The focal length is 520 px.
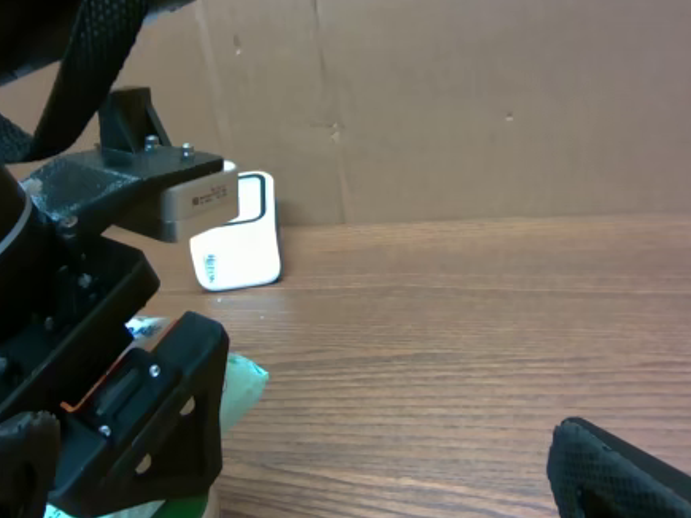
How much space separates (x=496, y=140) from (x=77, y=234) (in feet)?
1.65

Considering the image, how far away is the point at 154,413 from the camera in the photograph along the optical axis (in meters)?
0.15

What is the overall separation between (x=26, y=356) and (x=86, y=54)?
0.08 meters

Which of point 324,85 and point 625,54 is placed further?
point 324,85

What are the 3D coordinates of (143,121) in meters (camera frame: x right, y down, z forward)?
(-0.083, -0.056, 0.204)

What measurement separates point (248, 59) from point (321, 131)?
4.64 inches

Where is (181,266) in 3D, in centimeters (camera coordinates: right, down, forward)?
(-19.7, 0.9, 60.6)

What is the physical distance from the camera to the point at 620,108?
535mm

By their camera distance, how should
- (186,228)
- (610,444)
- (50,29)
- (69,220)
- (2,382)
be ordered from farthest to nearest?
(186,228) > (69,220) > (2,382) > (50,29) > (610,444)

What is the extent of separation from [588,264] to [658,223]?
12.0 centimetres

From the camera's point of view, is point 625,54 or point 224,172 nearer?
point 224,172

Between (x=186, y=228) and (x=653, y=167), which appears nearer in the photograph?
(x=186, y=228)

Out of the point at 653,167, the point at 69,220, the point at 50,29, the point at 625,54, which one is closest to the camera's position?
the point at 50,29

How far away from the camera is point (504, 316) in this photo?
0.44 meters

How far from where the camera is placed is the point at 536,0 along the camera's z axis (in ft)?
1.66

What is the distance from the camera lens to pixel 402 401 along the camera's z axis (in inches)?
14.28

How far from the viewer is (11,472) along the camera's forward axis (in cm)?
7.8

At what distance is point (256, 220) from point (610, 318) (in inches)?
13.01

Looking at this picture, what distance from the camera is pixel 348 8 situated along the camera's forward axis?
541mm

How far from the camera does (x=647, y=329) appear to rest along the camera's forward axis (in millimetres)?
403

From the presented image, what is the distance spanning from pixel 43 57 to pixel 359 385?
31.5 centimetres

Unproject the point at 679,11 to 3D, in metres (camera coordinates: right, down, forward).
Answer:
(0.303, -0.226, 0.488)

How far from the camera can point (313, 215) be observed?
0.67 meters
